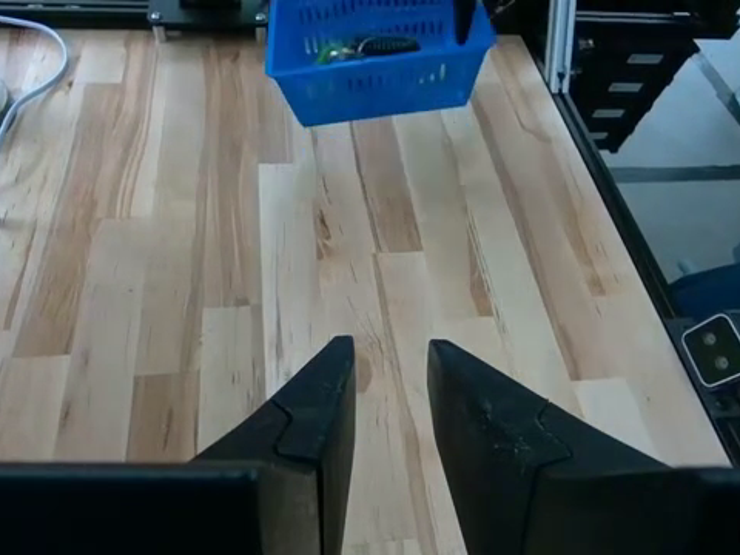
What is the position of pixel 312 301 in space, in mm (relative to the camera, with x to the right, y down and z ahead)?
(-44, 18, 378)

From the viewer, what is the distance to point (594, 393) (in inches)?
14.52

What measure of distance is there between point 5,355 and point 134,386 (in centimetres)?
9.2

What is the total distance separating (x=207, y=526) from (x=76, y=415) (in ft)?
1.101

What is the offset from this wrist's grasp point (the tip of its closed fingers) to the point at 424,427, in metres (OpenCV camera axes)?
(0.032, 0.082, 0.229)

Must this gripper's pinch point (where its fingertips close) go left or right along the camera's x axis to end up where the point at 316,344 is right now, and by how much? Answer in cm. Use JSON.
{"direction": "left", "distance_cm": 4.3}

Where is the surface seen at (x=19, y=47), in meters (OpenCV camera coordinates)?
(-0.354, -0.233, 0.483)

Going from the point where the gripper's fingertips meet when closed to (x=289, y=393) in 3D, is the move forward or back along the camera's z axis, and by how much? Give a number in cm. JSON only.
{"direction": "back", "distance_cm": 3.2}

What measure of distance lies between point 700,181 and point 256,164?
6.065 feet

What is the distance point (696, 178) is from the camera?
5.879ft

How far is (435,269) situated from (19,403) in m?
0.310

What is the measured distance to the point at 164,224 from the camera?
0.396 metres

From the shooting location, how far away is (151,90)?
477 millimetres

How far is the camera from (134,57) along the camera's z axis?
0.498 meters

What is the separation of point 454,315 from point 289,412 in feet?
1.072

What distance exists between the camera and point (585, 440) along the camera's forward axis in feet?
0.211

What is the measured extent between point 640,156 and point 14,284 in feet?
6.394

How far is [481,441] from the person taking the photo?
0.244 feet

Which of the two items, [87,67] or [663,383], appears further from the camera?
[87,67]

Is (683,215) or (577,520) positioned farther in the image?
(683,215)

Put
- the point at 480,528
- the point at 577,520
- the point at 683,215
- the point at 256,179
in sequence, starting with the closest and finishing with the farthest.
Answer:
the point at 577,520 → the point at 480,528 → the point at 256,179 → the point at 683,215

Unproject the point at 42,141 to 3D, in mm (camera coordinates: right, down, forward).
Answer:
(-290, -121, 424)

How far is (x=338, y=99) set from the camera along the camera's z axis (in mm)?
357

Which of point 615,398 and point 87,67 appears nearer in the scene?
point 615,398

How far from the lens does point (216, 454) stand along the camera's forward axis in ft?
0.198

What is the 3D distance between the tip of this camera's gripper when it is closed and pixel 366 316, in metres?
0.268

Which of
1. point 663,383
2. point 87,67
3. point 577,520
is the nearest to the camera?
point 577,520
